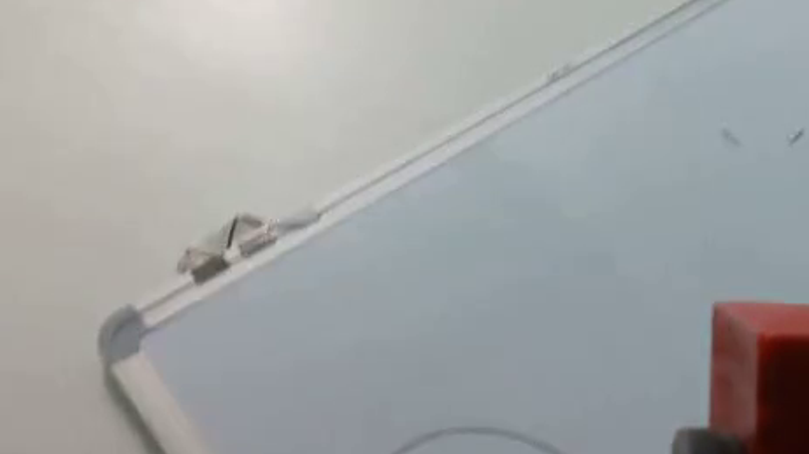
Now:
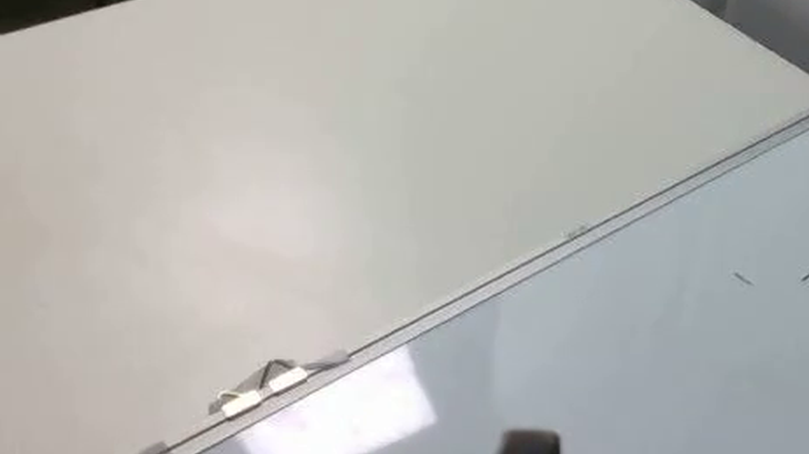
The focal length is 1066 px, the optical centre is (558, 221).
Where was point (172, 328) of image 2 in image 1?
[136, 168]
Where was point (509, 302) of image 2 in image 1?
[485, 154]
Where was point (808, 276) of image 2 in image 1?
[798, 135]
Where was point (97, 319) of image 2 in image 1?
[57, 154]
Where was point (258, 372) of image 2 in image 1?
[226, 227]
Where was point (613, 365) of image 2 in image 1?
[585, 235]
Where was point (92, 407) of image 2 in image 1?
[59, 258]
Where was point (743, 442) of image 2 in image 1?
[704, 328]
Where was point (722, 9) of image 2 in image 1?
out of view
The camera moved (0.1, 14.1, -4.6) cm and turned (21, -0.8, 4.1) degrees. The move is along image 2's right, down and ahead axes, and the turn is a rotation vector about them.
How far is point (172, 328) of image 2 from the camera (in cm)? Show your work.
In image 1: (136, 168)
Lens distortion: small
With the camera's turn undone = (136, 168) rotated by (-21, 0.8, -4.1) degrees = (142, 602)
Shift in y = 602 − 328 = 274 px
Pixels from centre = 602 − 221 = 381 px
Depth = (focal length × move down − pixels from centre × move ahead) ÷ shift = (1066 × 14.1 − 381 × (-4.6)) ÷ 274 = (15030.6 − (-1752.6)) ÷ 274 = 16783.2 ÷ 274 = 61.3 cm
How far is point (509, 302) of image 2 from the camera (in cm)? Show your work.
In image 1: (485, 154)
Lens distortion: small
With the camera's turn undone = (485, 154) rotated by (-21, 0.8, -4.1) degrees = (507, 560)
Shift in y = 560 − 302 = 258 px
Pixels from centre = 560 − 221 = 339 px
Depth = (focal length × move down − pixels from centre × move ahead) ÷ shift = (1066 × 14.1 − 339 × (-4.6)) ÷ 258 = (15030.6 − (-1559.4)) ÷ 258 = 16590 ÷ 258 = 64.3 cm
